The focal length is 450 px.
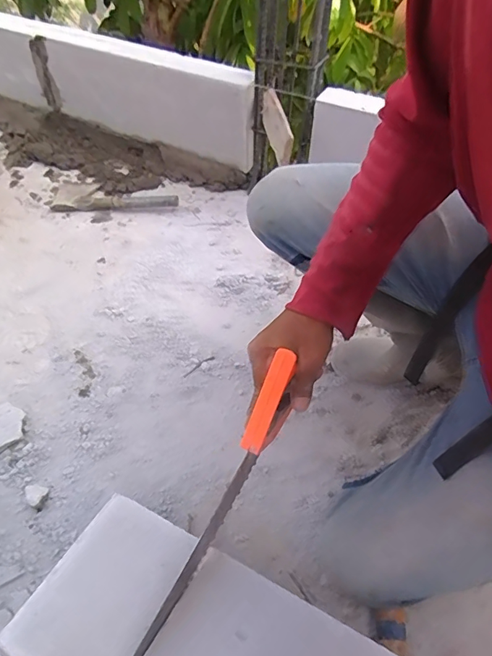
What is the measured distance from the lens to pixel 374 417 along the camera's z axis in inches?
30.53

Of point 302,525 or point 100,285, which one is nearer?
point 302,525

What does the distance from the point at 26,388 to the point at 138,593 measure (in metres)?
0.48

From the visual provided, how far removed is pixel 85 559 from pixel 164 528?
0.10 metres

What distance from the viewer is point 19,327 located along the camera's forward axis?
912mm

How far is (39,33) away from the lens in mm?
1183

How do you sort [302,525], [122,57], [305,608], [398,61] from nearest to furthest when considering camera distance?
[305,608] < [302,525] < [122,57] < [398,61]

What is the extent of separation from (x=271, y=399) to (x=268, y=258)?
601 mm

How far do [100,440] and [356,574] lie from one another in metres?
0.47

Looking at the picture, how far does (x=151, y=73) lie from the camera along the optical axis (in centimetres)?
110.5

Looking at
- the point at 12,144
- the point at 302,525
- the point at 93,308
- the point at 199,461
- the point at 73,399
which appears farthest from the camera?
the point at 12,144

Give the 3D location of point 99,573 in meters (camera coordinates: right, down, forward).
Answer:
(-0.170, 0.286, 0.494)

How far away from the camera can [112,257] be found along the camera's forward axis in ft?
3.38

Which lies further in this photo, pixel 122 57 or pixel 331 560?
pixel 122 57

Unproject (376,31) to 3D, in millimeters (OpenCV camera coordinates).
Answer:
(528, -1182, 1950)

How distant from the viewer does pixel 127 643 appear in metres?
0.44

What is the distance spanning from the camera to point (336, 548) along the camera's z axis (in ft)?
1.77

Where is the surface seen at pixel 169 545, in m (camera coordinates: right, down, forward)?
(-0.092, 0.263, 0.516)

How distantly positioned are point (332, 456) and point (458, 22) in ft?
1.95

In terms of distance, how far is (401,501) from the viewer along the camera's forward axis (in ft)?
1.67

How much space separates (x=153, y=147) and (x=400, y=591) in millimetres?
1145

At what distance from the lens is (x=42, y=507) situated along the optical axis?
26.66 inches

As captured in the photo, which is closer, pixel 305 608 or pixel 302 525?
pixel 305 608
